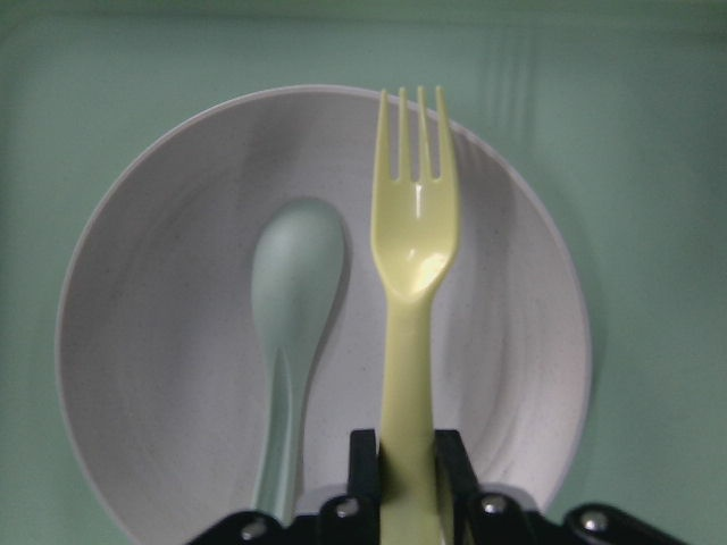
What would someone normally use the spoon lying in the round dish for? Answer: scooping up and eating food
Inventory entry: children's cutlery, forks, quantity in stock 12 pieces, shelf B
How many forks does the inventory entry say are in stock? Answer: 12 pieces
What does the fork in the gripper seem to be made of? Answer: It seems to be made of plastic.
From this vantage point, how far off is the spot at 210,329? Reply in plain English. Answer: Relative to the camera, the spot at 210,329 sits at a depth of 215mm.
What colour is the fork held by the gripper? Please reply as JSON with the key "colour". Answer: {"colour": "pale yellow"}
